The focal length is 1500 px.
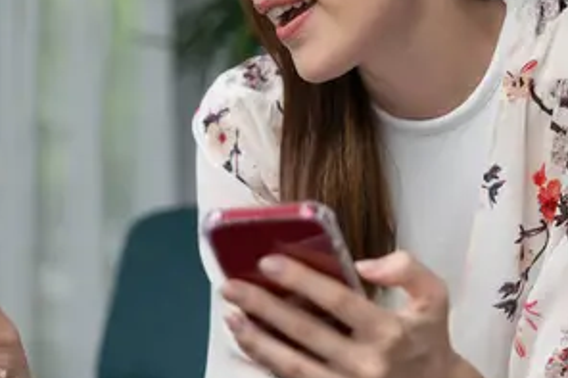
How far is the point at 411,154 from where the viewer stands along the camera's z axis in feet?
4.25

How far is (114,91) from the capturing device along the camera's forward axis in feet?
9.46

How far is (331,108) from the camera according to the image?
1.29 meters

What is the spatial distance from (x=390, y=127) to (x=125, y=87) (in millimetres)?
1643

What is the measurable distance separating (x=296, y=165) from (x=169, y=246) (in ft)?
2.57

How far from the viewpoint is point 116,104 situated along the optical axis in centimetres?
289

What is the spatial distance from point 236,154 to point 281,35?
7.5 inches

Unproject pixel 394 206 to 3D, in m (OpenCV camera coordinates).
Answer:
(0.10, 0.01, 1.30)

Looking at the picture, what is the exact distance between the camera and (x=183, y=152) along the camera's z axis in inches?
117

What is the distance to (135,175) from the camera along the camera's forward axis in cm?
290

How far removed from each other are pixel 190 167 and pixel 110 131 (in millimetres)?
182

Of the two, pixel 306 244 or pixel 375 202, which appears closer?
pixel 306 244

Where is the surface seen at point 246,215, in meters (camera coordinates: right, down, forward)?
(-0.02, 0.01, 0.79)

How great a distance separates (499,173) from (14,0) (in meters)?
1.71

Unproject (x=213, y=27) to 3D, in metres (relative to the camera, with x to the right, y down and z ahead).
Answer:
(-0.13, -0.30, 2.76)

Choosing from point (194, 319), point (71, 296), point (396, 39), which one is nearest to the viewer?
point (396, 39)

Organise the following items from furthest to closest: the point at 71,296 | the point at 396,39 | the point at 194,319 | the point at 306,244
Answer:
1. the point at 71,296
2. the point at 194,319
3. the point at 396,39
4. the point at 306,244

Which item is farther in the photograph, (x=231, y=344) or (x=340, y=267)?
(x=231, y=344)

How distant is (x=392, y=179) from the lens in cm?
131

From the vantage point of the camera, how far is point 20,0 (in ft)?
9.07

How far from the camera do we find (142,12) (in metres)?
2.88

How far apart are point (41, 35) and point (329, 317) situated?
2051 mm

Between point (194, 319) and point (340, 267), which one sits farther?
point (194, 319)
